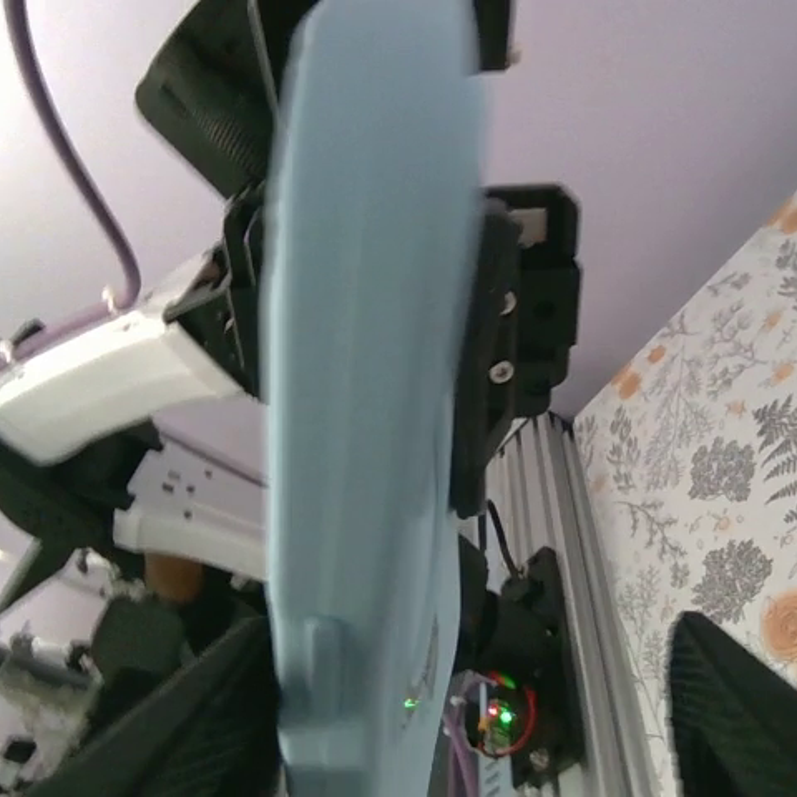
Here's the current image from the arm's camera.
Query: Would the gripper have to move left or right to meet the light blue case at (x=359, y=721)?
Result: Left.
